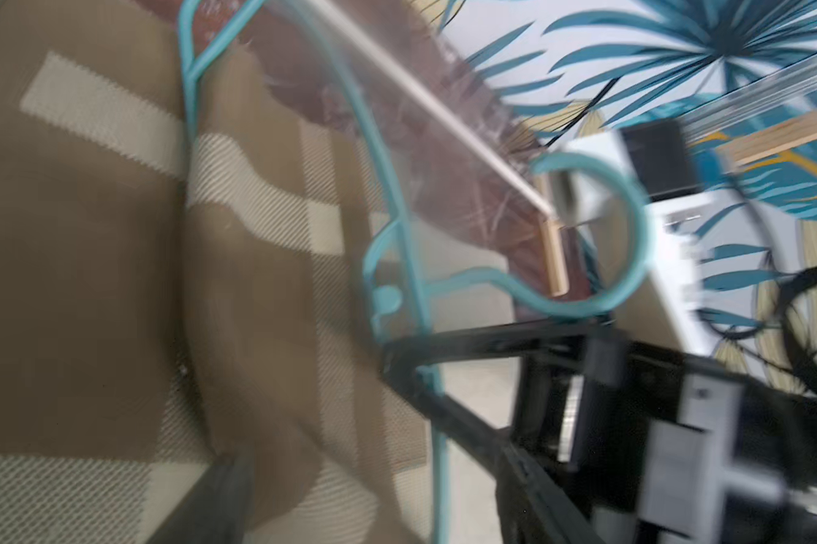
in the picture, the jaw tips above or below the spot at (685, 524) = Above.
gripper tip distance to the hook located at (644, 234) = 12.0 centimetres.
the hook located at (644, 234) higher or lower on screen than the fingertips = Higher.
